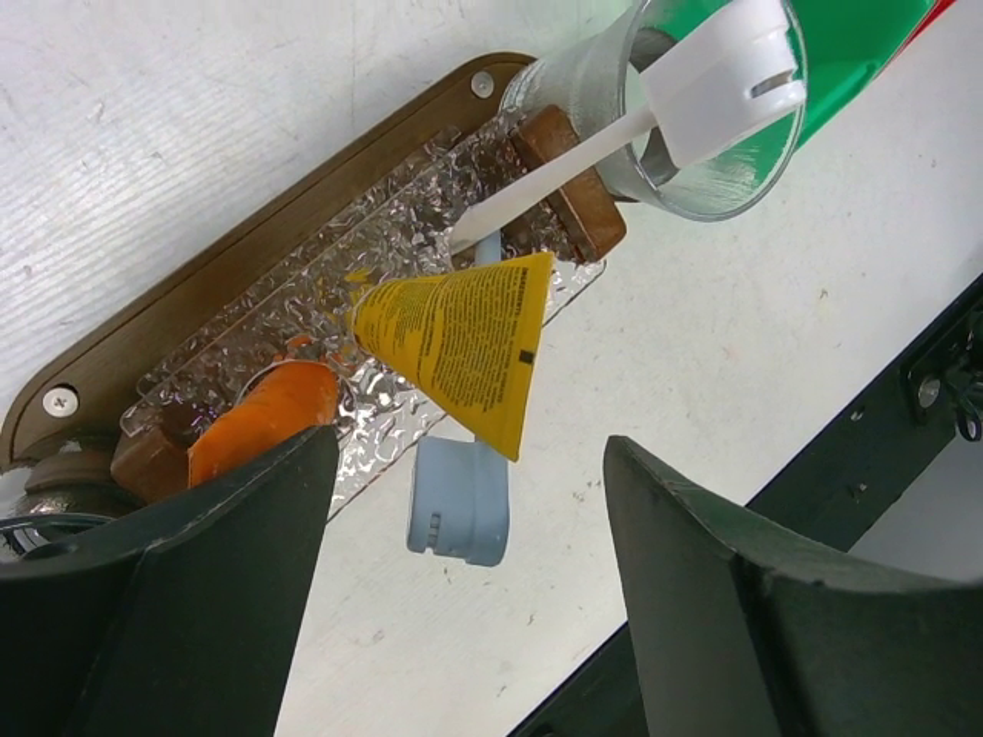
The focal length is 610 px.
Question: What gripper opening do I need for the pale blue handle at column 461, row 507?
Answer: 0.021 m

